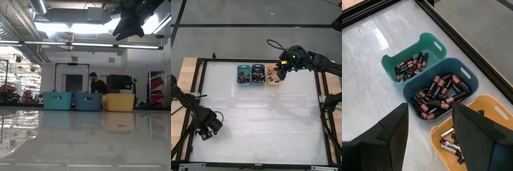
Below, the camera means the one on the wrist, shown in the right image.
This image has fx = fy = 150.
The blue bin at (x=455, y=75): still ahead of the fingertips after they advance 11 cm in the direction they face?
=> Yes
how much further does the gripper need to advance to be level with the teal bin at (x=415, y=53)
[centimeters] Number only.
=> 35.1
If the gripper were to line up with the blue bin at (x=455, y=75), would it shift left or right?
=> right
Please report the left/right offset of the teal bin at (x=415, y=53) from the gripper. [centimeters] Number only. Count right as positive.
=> -1.4
